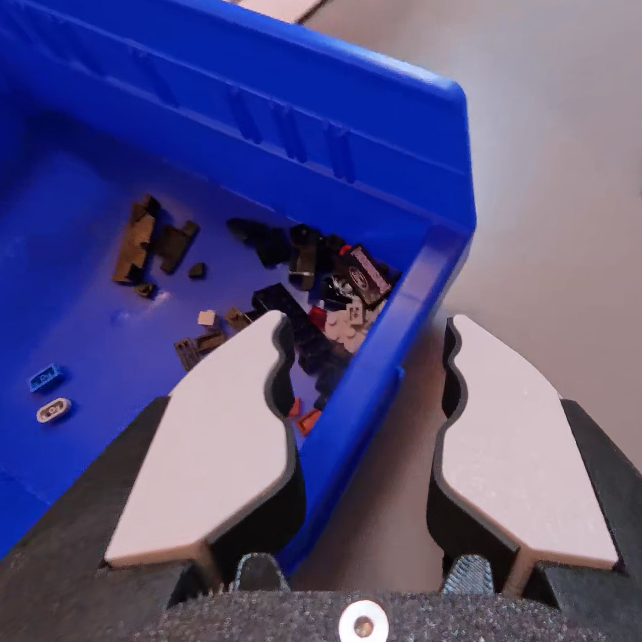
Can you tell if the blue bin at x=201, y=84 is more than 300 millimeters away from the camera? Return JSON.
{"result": false}
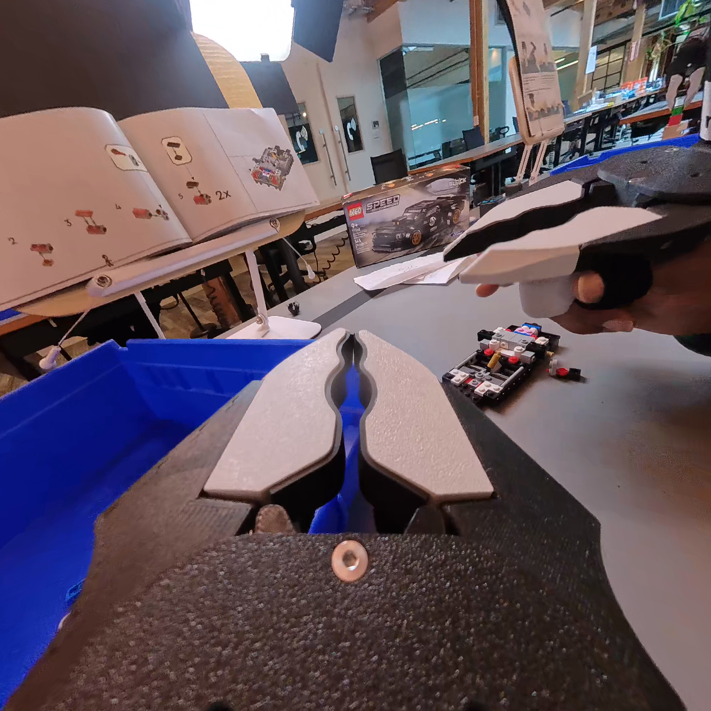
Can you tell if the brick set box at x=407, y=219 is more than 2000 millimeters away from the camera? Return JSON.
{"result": false}
